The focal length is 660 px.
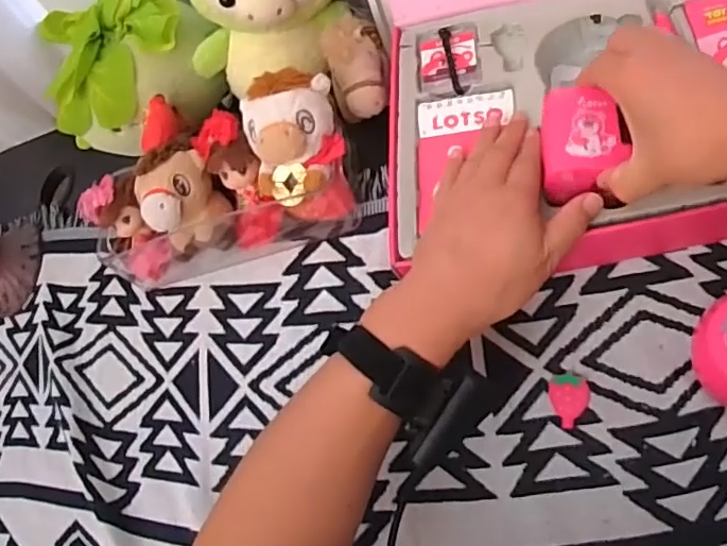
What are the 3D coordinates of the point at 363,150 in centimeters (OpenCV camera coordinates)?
(-0.2, -10.9, 59.0)

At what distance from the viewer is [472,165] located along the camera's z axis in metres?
0.449

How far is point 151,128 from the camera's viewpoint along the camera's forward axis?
56.4 centimetres

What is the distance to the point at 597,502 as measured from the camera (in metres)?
0.407

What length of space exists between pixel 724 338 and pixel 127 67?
20.99 inches

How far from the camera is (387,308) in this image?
38.6cm

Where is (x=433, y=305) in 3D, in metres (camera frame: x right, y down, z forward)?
(0.040, 0.018, 0.374)

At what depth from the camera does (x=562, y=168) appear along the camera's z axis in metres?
0.405

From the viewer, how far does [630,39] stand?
365mm

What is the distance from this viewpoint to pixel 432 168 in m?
0.496

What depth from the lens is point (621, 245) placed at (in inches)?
18.21

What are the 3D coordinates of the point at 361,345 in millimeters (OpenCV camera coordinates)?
(-2, 42, 389)

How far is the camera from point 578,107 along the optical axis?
1.342 feet
